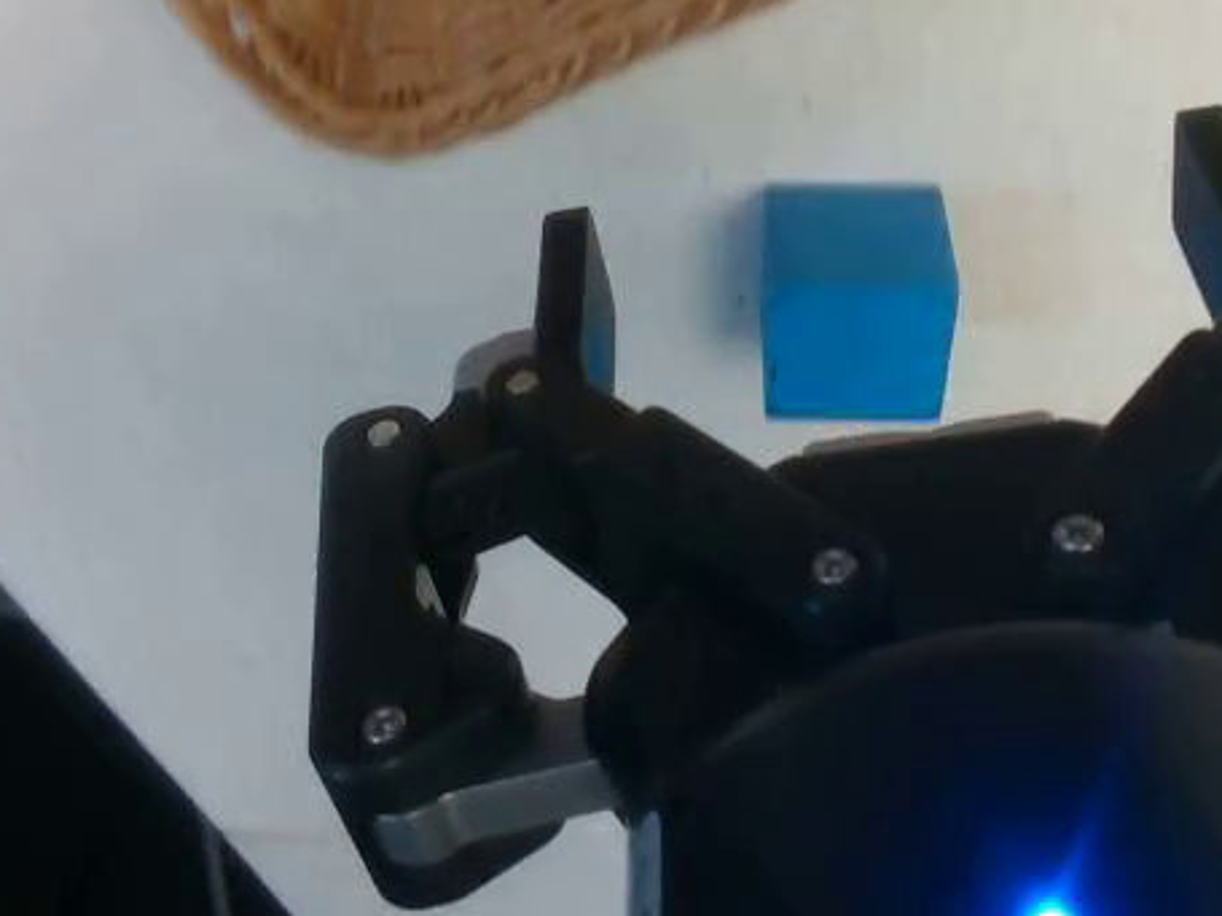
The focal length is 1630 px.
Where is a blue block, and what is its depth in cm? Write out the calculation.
Pixel: (858, 299)
Edge pixels: (758, 303), (957, 303)
Apparent size = 957 - 758 = 199 px
Real size ≈ 5.2 cm
Depth = focal length · real size / apparent size = 1630 · 5.2 / 199 = 42.6 cm
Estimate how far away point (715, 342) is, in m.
0.50
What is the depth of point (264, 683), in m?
0.62
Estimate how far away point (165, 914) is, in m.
1.48
